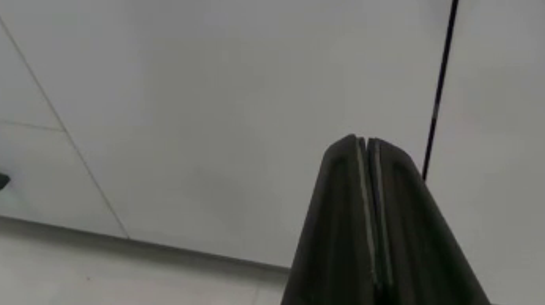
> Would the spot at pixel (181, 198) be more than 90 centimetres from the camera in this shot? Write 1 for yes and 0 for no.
0
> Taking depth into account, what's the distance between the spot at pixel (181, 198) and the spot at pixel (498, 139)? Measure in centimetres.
approx. 38.8 centimetres
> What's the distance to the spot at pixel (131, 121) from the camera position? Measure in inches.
approx. 22.5 inches
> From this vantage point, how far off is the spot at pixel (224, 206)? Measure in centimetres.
approx. 65.6 centimetres
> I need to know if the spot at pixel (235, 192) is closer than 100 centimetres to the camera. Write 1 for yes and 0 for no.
1
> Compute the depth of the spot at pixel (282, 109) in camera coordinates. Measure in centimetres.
approx. 50.2 centimetres
